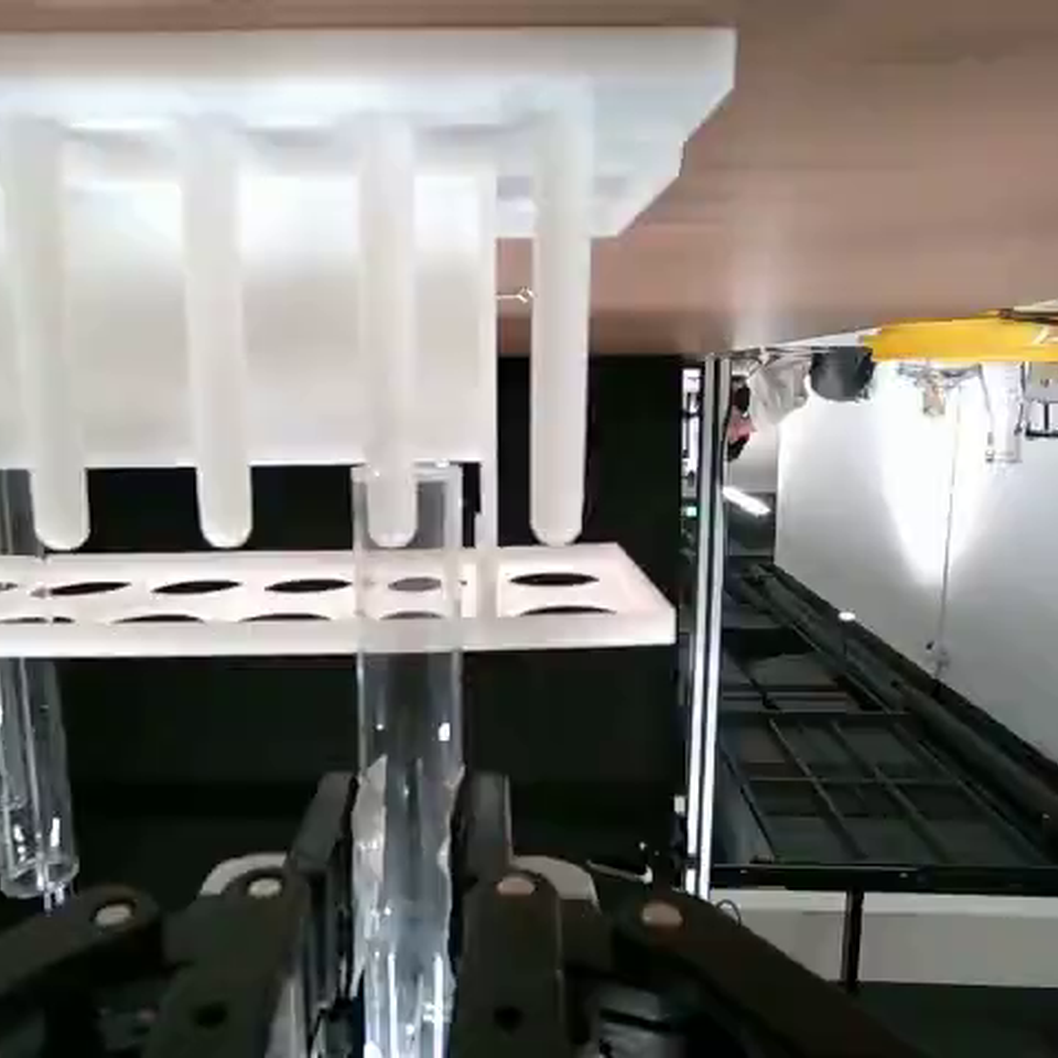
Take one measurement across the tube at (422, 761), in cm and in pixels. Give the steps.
Physical size: about 1.7 cm
Opposite edges: (360, 761), (461, 761)
Size in pixels = 461 - 360 = 101 px
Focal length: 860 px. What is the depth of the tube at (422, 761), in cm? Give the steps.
Depth = focal length * physical size / size in pixels = 860 * 1.7 / 101 = 14.5 cm
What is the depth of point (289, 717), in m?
1.479
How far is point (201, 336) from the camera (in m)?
0.142
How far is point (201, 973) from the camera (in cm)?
8.6
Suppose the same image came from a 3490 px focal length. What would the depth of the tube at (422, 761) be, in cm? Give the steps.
Depth = focal length * physical size / size in pixels = 3490 * 1.7 / 101 = 58.7 cm
